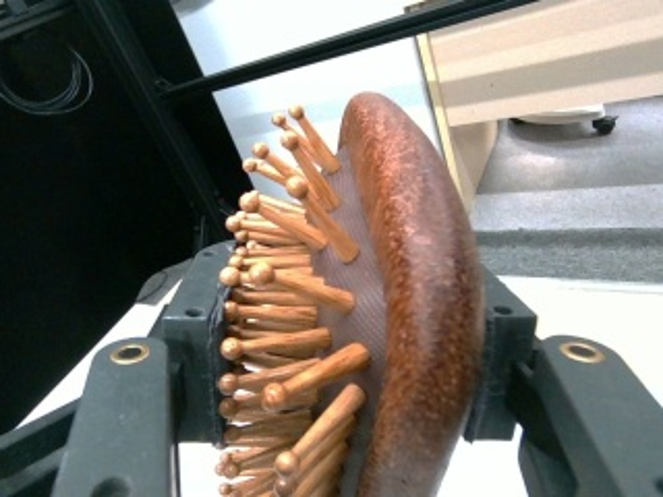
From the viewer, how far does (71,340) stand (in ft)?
4.273

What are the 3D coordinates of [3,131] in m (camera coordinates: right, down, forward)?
(-0.865, -0.309, 1.105)

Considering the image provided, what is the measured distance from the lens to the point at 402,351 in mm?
62

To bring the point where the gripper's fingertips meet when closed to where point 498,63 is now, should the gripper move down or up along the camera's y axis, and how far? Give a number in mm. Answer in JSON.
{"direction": "up", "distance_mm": 479}

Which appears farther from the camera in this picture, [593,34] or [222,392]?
[593,34]

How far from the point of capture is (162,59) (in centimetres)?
125.8

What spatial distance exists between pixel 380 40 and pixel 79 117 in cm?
90.1

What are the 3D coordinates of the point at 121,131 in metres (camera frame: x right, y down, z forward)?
(-0.662, -0.368, 1.359)

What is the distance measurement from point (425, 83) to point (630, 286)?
28.05 inches

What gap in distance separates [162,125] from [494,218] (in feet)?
3.521

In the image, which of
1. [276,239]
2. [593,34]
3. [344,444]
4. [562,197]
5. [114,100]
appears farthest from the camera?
[562,197]

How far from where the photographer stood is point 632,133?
62.19 inches

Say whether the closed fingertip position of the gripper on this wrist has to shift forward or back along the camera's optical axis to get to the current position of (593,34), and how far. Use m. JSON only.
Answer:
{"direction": "forward", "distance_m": 0.959}

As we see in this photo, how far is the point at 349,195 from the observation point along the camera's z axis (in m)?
0.090

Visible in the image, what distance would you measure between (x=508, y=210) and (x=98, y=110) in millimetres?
1314

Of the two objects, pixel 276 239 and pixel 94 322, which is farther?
pixel 94 322

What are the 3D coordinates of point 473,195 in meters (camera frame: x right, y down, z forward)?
(0.484, -0.182, 1.600)

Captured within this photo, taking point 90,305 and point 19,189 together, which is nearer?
point 19,189

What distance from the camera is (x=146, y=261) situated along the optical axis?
149.9cm

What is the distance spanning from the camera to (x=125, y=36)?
1202 millimetres

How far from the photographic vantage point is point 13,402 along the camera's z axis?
1.167m

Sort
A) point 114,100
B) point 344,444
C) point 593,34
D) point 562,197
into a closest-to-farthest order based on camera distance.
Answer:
point 344,444 < point 593,34 < point 114,100 < point 562,197

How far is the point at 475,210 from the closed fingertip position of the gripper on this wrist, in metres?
1.525

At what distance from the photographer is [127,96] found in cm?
134.2

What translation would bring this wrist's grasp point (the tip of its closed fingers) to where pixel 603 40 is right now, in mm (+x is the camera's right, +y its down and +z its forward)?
(614, -478, 958)

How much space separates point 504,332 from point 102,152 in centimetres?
147.4

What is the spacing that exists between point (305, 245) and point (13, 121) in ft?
4.492
